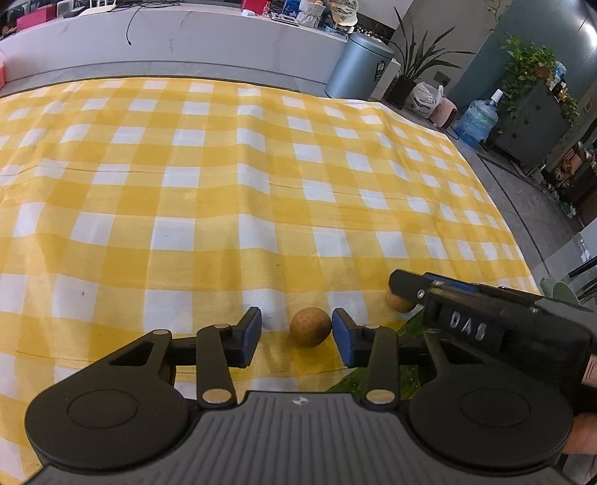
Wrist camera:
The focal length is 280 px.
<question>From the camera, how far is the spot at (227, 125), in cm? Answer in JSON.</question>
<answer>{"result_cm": 25.7}</answer>
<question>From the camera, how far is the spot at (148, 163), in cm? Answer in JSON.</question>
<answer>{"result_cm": 20.0}</answer>
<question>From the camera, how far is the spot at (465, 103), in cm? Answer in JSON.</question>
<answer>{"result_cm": 189.6}</answer>
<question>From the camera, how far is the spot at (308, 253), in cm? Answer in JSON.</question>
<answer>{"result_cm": 20.6}</answer>
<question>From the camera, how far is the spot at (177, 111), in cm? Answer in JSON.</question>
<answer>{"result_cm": 24.9}</answer>
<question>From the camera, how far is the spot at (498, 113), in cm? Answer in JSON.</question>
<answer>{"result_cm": 177.2}</answer>
